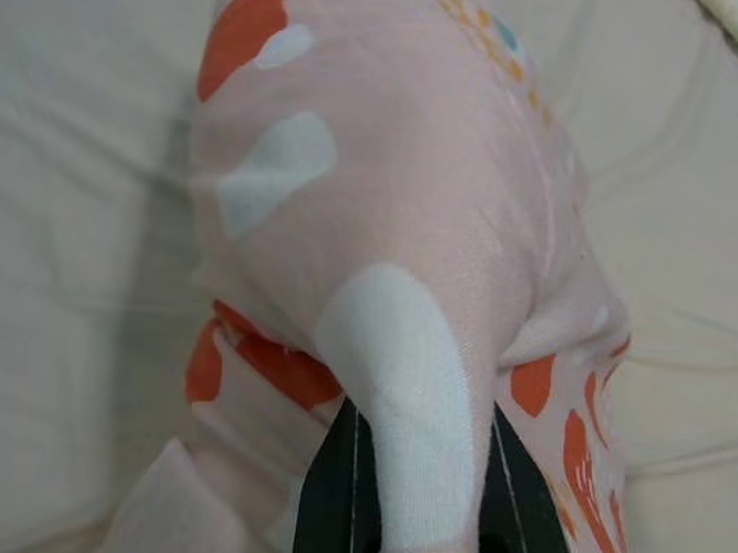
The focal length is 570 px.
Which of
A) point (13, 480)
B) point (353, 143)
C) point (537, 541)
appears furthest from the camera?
point (13, 480)

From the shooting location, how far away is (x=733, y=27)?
2.577ft

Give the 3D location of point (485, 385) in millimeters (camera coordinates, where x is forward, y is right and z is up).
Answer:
(73, 15, -14)

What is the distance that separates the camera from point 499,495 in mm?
67

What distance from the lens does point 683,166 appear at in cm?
65.0

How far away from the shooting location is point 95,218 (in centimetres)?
53.6

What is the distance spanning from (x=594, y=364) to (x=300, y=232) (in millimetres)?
135

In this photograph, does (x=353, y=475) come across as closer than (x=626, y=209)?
Yes

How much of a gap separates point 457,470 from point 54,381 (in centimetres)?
46.9

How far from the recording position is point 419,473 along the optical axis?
6.6 centimetres

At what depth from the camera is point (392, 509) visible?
0.065m

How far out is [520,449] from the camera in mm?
71

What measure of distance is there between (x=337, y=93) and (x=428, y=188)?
0.047 m

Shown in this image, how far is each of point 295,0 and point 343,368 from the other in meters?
0.134

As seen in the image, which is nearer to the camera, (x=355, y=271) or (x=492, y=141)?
(x=355, y=271)

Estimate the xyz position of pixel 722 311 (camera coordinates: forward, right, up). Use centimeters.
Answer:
(54.7, 34.3, -3.5)

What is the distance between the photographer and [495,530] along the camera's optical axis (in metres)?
0.064

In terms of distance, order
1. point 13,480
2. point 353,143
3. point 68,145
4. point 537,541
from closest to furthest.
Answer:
point 537,541, point 353,143, point 13,480, point 68,145

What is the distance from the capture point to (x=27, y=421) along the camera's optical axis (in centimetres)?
43.3

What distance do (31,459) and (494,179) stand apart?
0.443 m

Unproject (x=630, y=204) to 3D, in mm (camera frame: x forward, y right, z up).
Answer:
(608, 281, 77)

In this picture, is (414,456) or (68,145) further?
(68,145)
